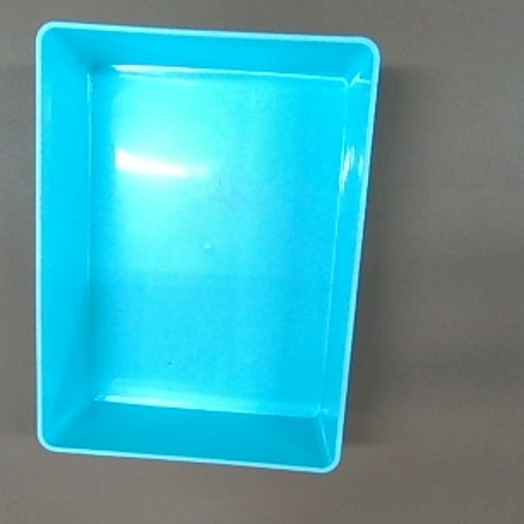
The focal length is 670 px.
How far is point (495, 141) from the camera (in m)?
0.559
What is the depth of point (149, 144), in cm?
57.1
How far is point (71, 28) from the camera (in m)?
0.459
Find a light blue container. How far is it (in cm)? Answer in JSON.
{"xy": [202, 156], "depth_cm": 57.1}
